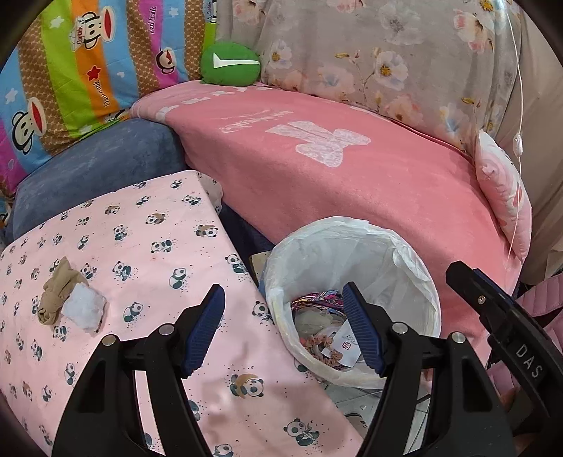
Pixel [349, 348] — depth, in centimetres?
37.4 cm.
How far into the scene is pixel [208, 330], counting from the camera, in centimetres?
8.9 cm.
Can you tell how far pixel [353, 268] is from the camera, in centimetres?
39.5 cm.
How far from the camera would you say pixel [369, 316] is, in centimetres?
8.4 cm.
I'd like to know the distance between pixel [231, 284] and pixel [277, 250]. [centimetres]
7.6 cm.
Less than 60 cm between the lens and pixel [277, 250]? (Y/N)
Y.
